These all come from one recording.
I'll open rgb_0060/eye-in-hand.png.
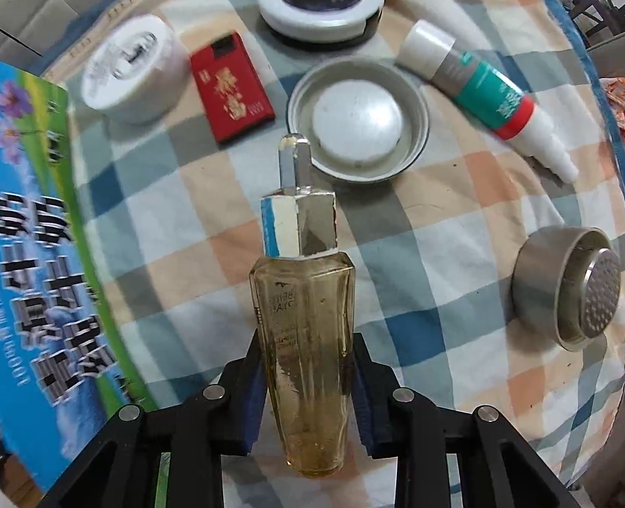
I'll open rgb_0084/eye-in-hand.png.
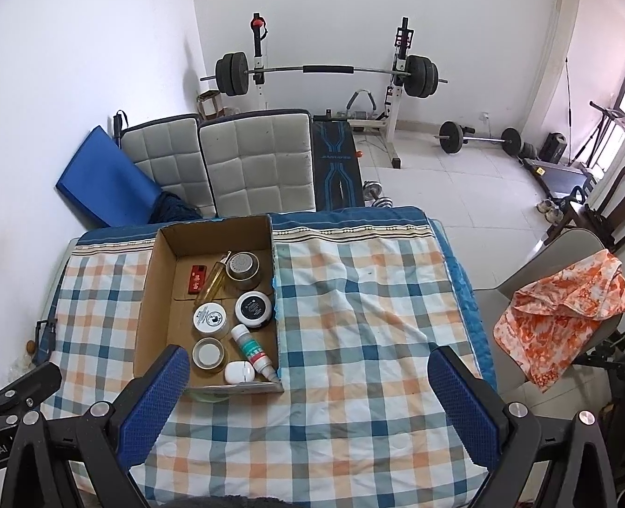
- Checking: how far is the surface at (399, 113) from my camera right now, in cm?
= 259.1
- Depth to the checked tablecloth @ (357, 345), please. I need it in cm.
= 57.2
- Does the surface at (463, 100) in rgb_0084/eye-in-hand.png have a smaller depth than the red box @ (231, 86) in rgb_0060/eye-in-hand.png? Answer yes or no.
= No
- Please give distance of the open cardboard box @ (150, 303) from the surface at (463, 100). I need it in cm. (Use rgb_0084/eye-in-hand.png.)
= 318.2
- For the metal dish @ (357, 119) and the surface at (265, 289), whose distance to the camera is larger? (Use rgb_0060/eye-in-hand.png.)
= metal dish @ (357, 119)
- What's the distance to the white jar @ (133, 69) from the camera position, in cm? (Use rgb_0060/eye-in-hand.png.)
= 9.3
